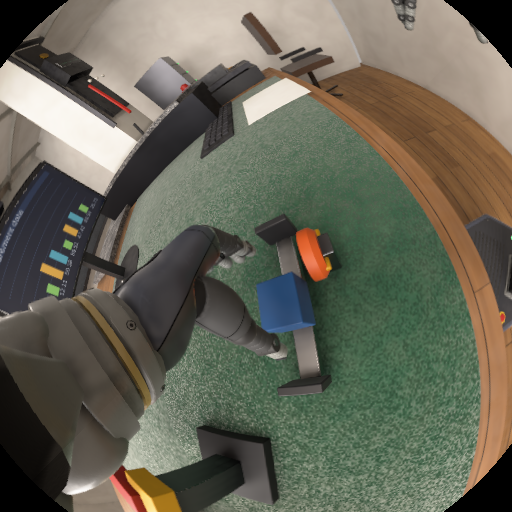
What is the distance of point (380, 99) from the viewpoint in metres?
1.19

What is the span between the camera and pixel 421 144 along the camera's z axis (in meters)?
0.86

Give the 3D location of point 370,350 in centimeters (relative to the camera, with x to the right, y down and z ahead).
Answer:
(15.1, 12.5, 19.9)

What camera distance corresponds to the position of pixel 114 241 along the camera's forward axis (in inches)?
42.06

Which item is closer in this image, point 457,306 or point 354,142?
point 457,306

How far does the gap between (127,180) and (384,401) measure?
5.160 feet

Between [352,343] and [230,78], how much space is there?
4.832 feet

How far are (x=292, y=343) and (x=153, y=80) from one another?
7.754 ft

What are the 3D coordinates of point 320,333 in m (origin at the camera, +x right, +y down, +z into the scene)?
(0.092, 0.111, 0.248)

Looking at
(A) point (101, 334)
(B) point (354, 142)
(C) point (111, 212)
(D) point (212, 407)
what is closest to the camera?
(A) point (101, 334)

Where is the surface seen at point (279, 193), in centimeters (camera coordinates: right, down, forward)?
(5.0, -13.4, 39.3)

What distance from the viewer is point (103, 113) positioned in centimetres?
86.4

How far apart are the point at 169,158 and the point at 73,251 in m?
0.78

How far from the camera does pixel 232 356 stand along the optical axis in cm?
31.2

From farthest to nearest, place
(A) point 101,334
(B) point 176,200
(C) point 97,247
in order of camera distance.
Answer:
(C) point 97,247 > (B) point 176,200 > (A) point 101,334

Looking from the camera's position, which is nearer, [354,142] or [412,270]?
[412,270]

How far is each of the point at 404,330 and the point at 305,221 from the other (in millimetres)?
241

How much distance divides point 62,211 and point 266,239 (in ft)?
3.08

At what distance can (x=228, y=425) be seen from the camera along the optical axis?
256mm

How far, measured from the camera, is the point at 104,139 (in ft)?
3.37

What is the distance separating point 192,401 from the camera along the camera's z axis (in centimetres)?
31.9

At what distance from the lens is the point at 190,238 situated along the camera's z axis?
0.374ft

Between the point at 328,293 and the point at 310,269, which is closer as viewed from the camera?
the point at 310,269
